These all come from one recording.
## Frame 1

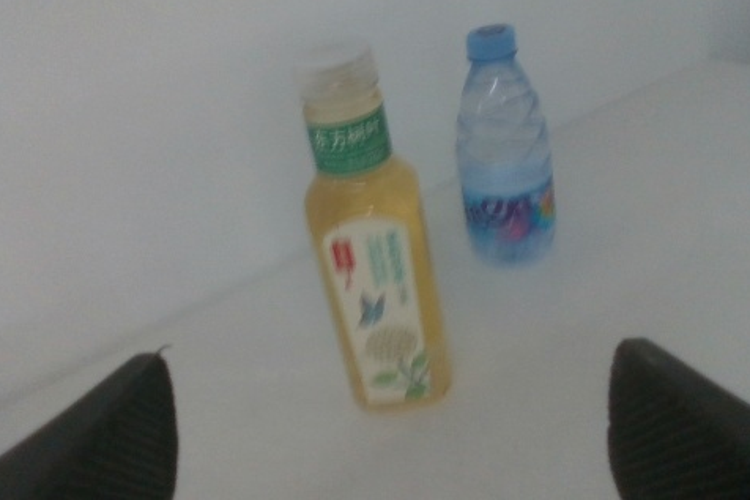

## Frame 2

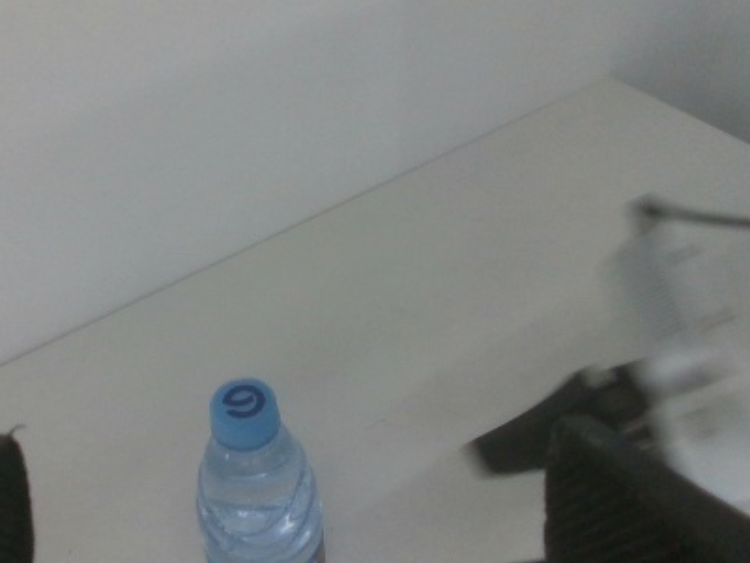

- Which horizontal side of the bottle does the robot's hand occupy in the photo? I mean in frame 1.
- Left.
